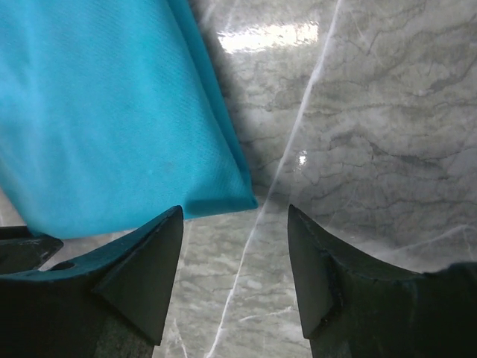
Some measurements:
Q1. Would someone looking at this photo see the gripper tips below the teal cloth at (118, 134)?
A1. Yes

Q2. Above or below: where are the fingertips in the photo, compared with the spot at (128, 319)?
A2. Above

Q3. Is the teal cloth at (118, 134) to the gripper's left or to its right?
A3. Left

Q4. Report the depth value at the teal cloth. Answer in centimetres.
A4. 15.7 centimeters

